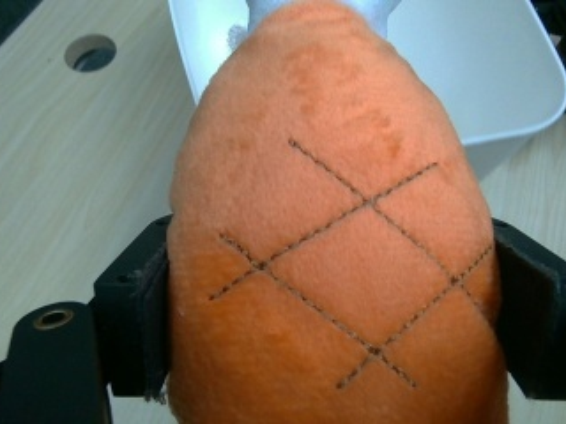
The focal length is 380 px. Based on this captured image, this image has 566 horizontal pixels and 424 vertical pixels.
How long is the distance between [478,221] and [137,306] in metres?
0.066

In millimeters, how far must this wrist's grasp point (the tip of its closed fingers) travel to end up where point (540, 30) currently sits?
191

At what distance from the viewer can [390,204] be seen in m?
0.067

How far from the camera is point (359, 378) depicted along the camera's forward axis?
2.48 inches

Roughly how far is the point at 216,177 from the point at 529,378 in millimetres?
70

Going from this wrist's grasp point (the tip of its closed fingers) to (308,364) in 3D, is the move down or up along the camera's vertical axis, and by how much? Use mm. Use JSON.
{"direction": "down", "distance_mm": 19}

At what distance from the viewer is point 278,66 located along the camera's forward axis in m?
0.073

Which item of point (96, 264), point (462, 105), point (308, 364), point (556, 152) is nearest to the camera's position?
point (308, 364)

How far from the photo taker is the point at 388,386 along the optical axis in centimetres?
6.4

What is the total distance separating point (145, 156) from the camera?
0.331 metres

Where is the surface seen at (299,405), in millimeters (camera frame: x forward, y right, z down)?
(62, 3, 32)

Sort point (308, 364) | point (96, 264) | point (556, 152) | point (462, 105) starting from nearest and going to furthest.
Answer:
point (308, 364), point (462, 105), point (96, 264), point (556, 152)

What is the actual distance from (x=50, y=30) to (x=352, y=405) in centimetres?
45.5

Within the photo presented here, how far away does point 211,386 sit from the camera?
67mm

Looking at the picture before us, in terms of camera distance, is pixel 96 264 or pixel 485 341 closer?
pixel 485 341

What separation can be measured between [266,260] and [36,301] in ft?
0.946

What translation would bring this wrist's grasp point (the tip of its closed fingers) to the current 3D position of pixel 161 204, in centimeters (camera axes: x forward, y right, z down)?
(20.3, -11.2, -1.3)

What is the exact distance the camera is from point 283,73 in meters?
0.072

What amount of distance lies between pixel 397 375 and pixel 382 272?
0.68 inches

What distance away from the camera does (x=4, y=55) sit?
370 mm

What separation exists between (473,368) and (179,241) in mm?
59

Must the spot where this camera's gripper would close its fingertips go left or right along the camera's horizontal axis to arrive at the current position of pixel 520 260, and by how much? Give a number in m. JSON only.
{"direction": "right", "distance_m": 0.034}

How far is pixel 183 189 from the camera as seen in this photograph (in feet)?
0.251

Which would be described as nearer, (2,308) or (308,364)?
(308,364)

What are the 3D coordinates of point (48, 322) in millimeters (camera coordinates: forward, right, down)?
(66, -40, 19)

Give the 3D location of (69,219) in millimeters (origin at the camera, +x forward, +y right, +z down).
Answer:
(308, -170, 6)

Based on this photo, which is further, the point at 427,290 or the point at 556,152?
the point at 556,152
